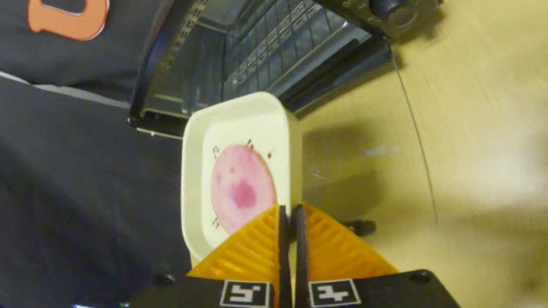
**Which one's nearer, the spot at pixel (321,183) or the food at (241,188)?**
The food at (241,188).

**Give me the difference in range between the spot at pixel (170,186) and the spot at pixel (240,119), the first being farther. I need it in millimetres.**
894 mm.

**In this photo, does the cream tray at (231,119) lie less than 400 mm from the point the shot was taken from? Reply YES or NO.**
YES.

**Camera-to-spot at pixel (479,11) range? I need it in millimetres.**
147 mm.

